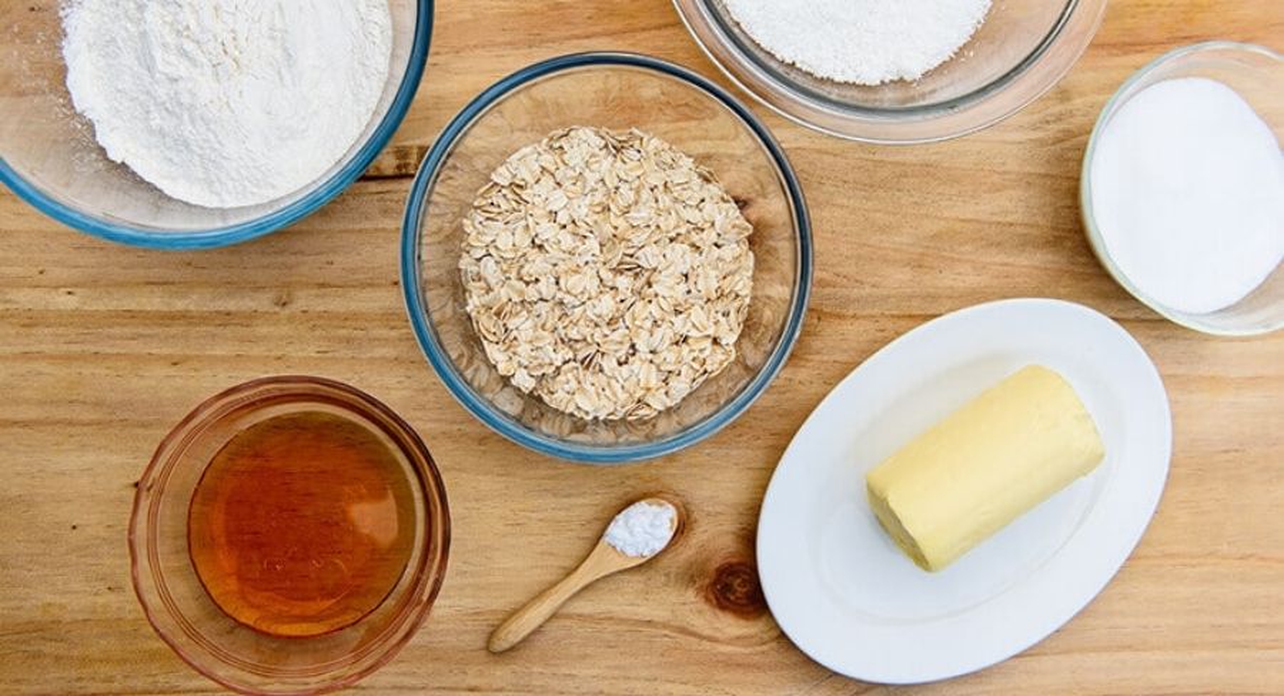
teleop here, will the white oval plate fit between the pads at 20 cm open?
Yes
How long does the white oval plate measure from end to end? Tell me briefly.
Estimated 19.5 cm.
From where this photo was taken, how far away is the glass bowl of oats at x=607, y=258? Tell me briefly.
Close to 71.8 cm.
